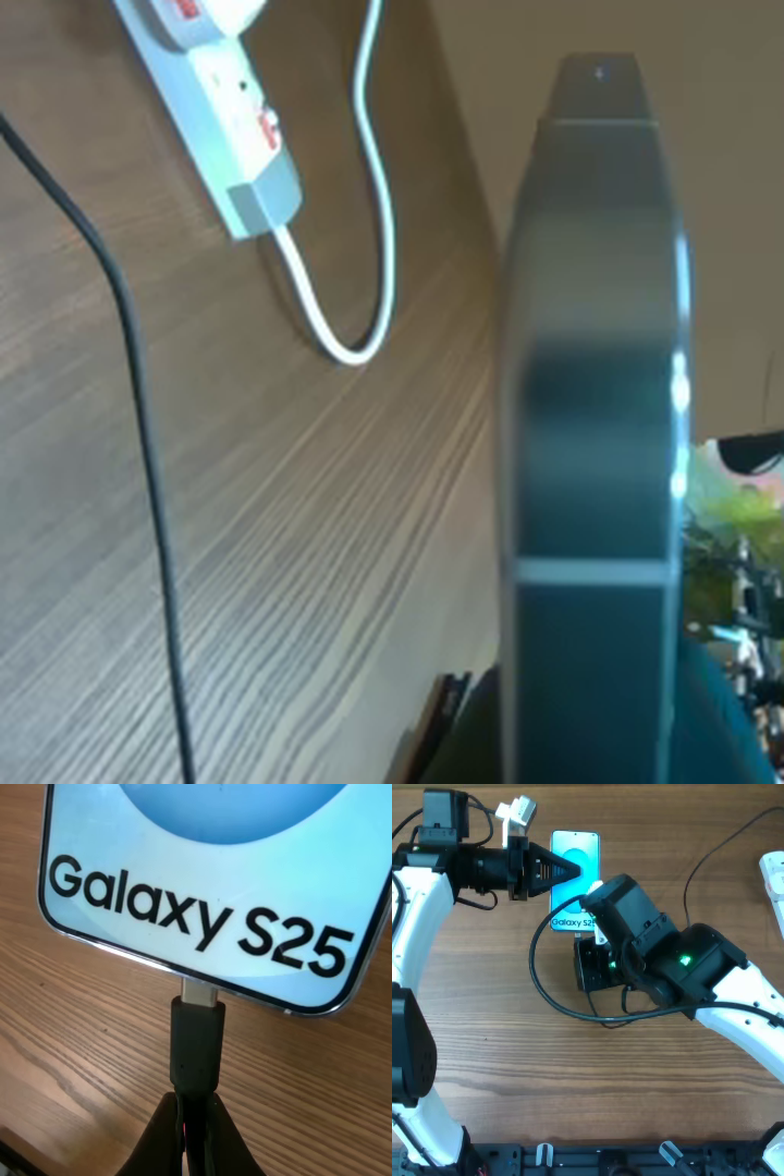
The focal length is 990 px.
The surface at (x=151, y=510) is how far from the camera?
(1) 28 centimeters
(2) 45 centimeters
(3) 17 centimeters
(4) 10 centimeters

2

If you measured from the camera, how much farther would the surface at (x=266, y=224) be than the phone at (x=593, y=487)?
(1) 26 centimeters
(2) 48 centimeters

2

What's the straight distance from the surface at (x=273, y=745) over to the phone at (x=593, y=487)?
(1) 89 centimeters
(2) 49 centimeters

2

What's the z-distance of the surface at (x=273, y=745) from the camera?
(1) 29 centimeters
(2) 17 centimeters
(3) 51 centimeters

3

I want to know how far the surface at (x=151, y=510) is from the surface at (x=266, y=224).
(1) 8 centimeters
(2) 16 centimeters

2

